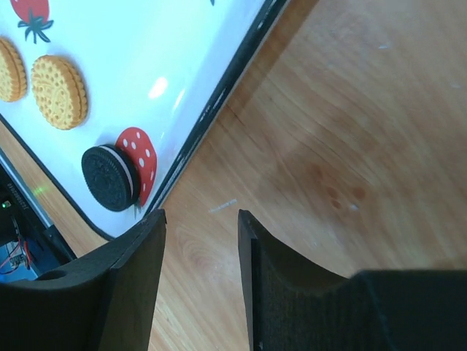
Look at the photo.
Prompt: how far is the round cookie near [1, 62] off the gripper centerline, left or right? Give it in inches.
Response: Roughly 6.0 in to the left for the round cookie near [1, 62].

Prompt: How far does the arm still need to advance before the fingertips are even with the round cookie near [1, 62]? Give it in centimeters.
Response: About 12.9 cm, forward only.

